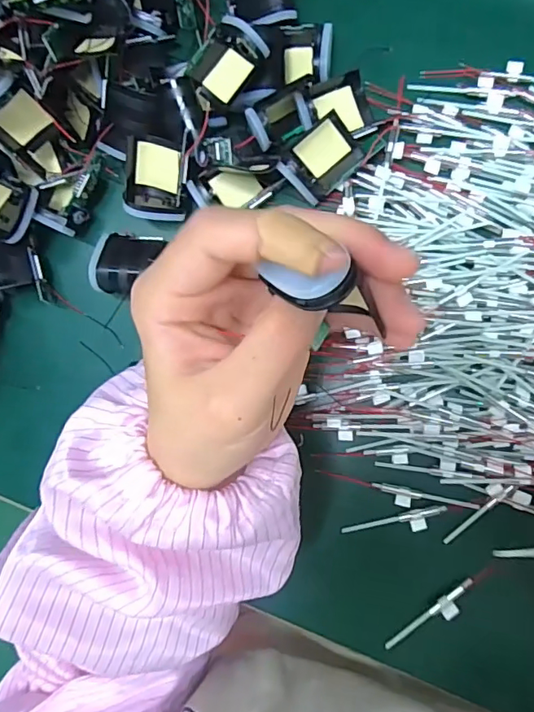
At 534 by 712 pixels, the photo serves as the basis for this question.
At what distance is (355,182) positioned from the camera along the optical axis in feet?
0.959

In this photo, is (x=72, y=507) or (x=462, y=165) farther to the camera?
(x=462, y=165)

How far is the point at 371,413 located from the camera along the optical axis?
0.957 ft

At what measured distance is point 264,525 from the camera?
21.0 centimetres

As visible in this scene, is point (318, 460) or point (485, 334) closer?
point (485, 334)

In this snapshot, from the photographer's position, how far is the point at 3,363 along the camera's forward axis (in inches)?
13.49

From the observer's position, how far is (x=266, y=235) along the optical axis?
5.53 inches

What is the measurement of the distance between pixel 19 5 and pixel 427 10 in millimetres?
220

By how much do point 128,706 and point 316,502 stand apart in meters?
0.138

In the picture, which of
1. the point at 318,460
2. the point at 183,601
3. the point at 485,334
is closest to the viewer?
the point at 183,601

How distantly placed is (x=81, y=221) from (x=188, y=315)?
0.605ft

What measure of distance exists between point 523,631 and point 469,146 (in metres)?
0.288

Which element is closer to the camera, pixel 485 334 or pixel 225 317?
pixel 225 317

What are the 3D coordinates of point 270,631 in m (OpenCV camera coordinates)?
(0.004, 0.205, 0.388)

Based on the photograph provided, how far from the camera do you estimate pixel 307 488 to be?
0.995 ft

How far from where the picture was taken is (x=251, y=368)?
0.540 ft

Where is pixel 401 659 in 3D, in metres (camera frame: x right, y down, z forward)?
(0.082, 0.184, 0.311)

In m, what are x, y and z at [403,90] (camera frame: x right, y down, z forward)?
(0.080, -0.155, 0.289)

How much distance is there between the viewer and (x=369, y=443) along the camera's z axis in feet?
0.965

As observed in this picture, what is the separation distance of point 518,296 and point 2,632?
0.292 meters

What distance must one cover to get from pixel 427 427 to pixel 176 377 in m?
0.160

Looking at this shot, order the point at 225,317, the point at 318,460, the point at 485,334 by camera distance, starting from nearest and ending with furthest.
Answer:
the point at 225,317 < the point at 485,334 < the point at 318,460

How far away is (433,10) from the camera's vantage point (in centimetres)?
28.6
